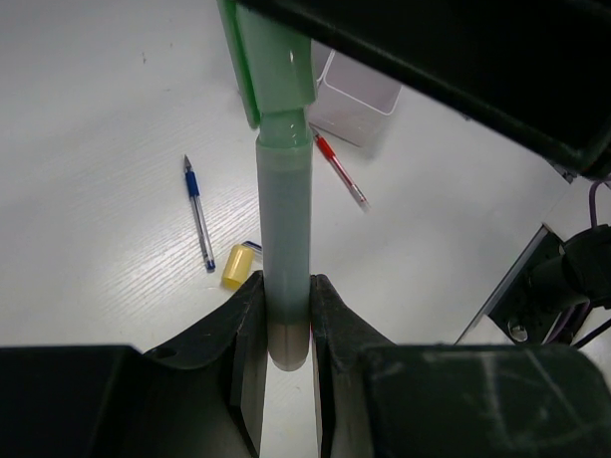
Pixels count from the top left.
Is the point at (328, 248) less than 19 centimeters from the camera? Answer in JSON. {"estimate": false}
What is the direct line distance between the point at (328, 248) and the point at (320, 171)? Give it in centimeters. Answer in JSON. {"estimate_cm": 10}
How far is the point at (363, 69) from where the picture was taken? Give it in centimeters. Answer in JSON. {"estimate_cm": 48}
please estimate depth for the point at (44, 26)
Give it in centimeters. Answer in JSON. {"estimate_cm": 45}
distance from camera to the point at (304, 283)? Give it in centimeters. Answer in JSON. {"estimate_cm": 11}
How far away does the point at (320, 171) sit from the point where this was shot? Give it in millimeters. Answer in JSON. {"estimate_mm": 491}
